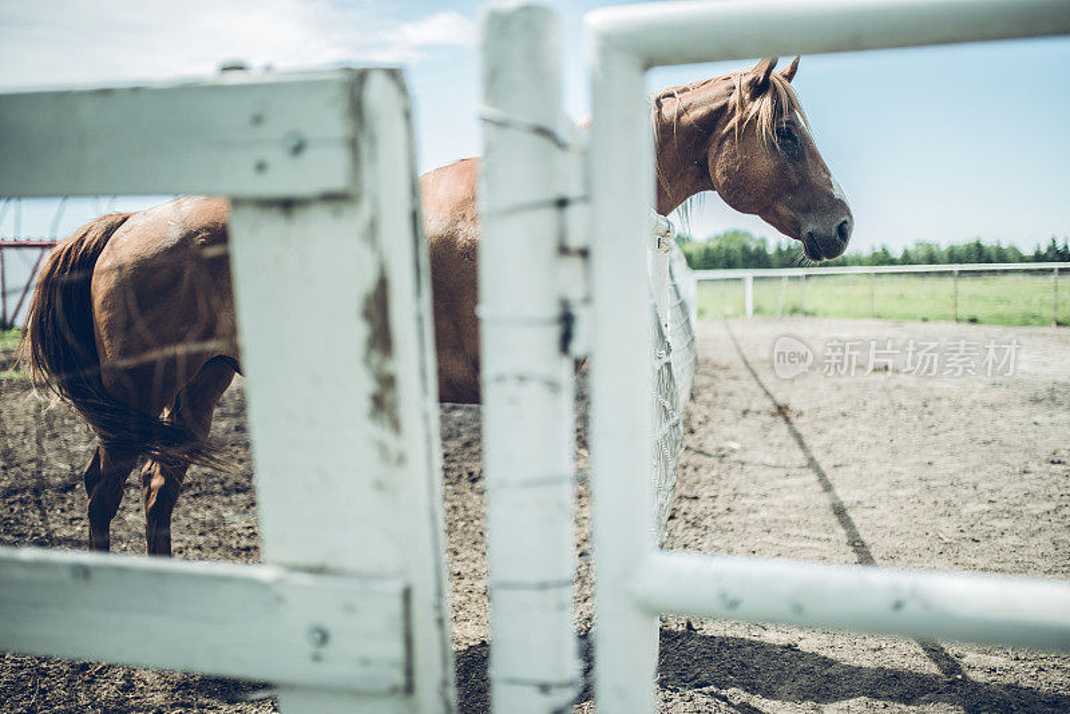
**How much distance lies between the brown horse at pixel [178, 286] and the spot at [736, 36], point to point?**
161 cm.

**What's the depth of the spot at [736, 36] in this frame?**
75 cm.

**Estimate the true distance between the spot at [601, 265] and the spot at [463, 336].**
128 cm.

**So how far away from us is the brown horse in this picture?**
190 cm.

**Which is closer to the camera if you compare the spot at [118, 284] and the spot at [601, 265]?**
The spot at [601, 265].

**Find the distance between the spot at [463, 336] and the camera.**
202 cm.

